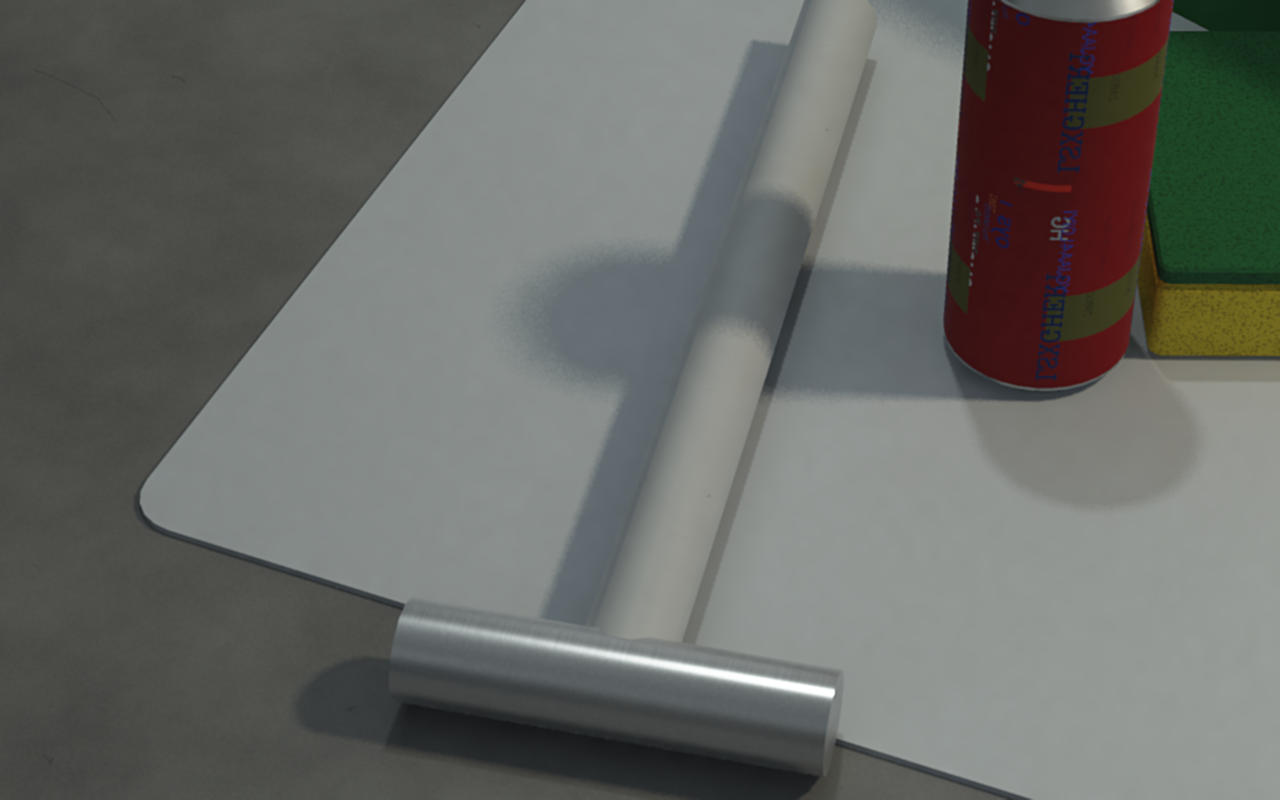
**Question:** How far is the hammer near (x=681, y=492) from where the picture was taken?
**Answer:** approx. 81.8 centimetres

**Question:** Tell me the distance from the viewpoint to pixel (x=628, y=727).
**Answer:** approx. 77.3 centimetres

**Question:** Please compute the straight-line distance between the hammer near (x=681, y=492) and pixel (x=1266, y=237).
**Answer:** approx. 19.0 centimetres

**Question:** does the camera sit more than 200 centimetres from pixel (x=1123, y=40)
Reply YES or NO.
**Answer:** NO

